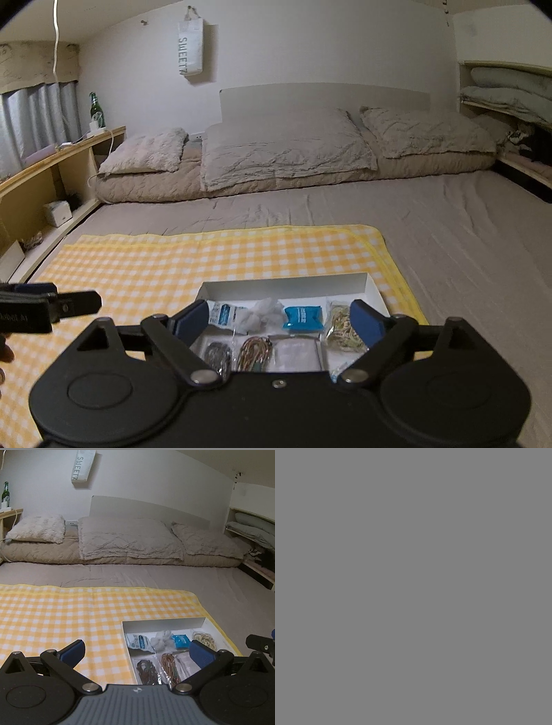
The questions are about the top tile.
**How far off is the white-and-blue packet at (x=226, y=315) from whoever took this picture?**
16.5 inches from the camera.

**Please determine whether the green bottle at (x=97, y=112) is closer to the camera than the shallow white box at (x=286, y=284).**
no

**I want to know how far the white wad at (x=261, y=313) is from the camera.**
16.2 inches or so.

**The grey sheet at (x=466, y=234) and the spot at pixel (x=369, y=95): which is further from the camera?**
I'd go with the spot at pixel (x=369, y=95).

